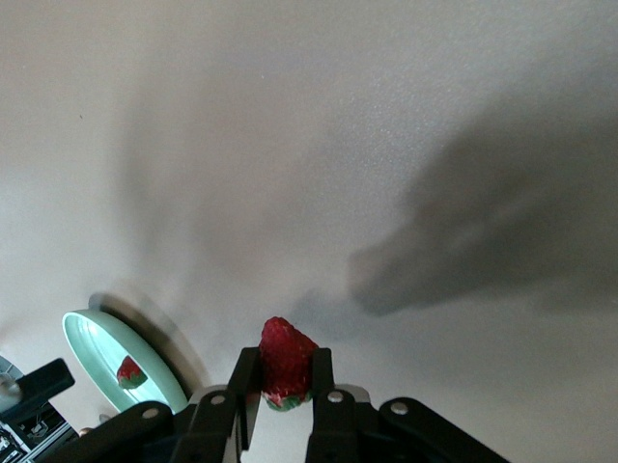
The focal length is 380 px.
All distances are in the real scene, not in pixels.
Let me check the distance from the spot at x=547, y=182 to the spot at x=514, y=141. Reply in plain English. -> Measured point to point, the spot at x=547, y=182 and the spot at x=514, y=141 are 0.7 inches apart.
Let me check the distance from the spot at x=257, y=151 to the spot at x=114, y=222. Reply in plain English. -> Measured point to point, the spot at x=257, y=151 and the spot at x=114, y=222 are 6.8 inches apart.
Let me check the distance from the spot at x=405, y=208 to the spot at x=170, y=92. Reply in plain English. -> Measured point to point, the spot at x=405, y=208 and the spot at x=170, y=92 are 5.4 inches apart.
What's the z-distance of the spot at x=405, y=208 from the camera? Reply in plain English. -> The spot at x=405, y=208 sits 6.2 inches from the camera.
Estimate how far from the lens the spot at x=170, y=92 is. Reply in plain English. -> The distance between the lens and the spot at x=170, y=92 is 7.8 inches.
